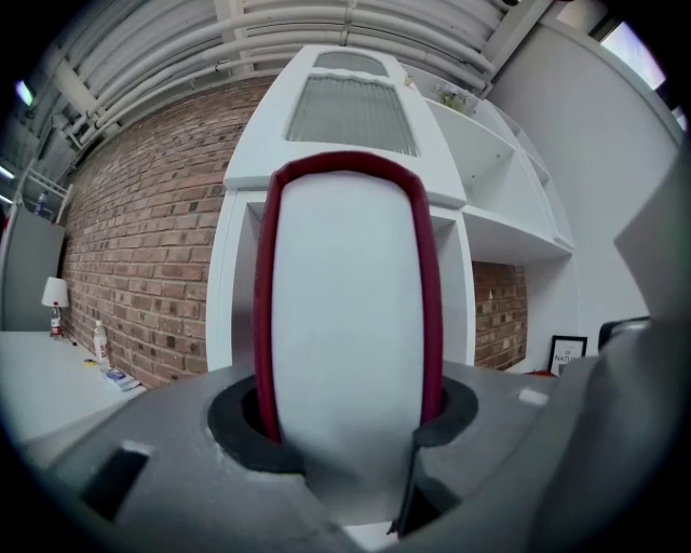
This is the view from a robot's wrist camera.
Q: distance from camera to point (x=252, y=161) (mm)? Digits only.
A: 148
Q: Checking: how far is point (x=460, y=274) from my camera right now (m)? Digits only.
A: 0.179
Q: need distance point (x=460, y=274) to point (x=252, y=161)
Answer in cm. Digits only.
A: 28.3
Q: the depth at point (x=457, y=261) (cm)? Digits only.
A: 18.4
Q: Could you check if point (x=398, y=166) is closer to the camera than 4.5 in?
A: yes
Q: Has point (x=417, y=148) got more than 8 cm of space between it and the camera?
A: yes
